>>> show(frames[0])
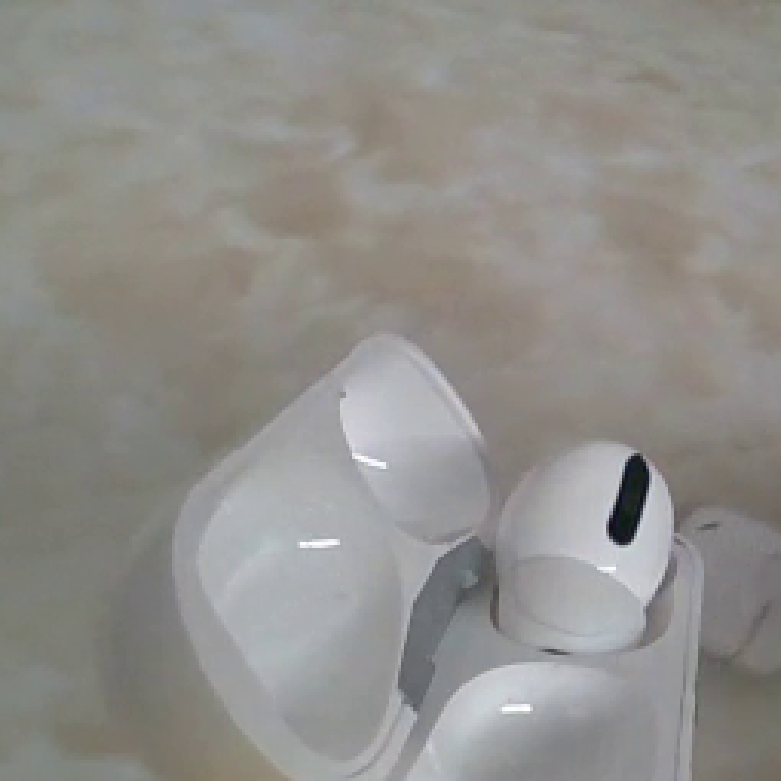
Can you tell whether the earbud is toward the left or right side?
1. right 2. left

1

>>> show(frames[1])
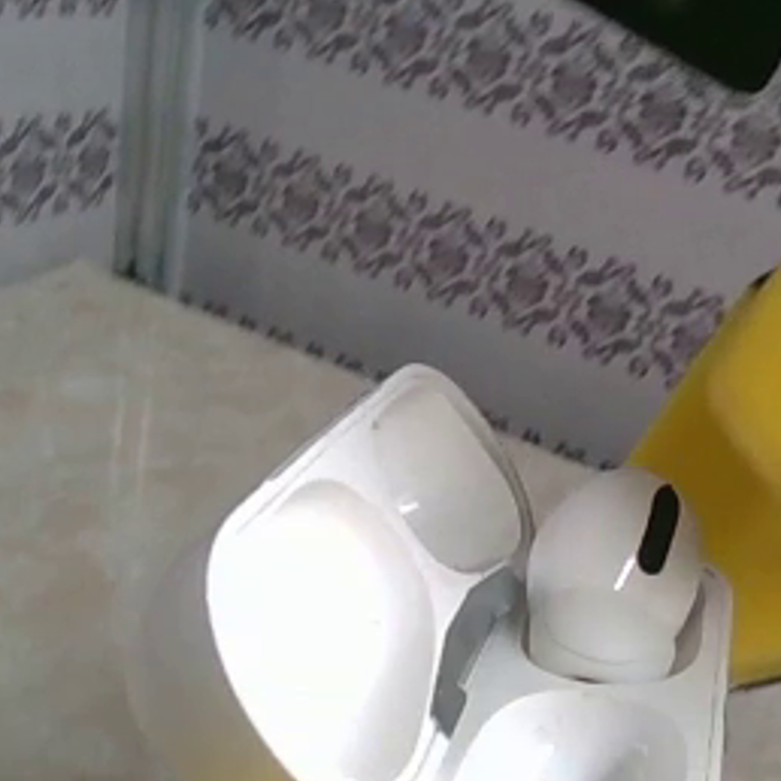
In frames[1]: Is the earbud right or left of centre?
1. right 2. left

1

